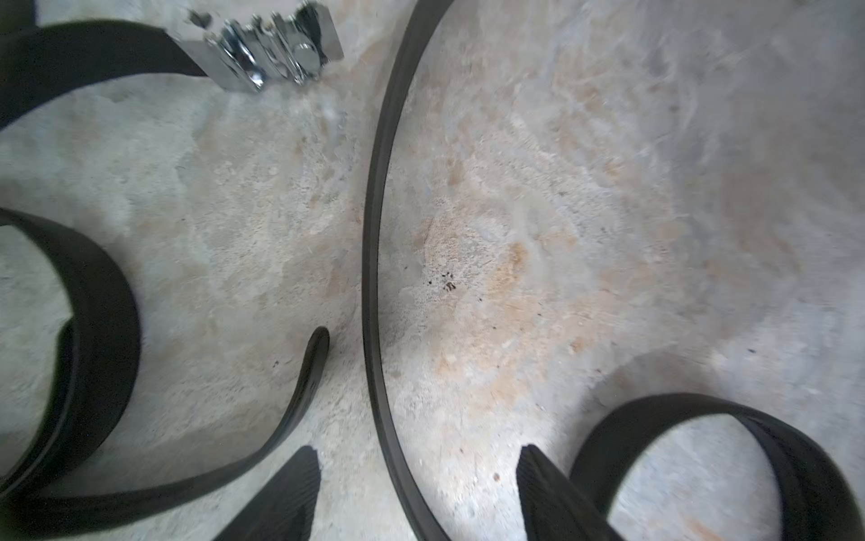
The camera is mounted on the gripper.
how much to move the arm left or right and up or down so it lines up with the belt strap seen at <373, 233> Left 2.8 cm; up 3.3 cm.
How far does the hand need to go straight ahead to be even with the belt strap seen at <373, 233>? 10.0 cm.
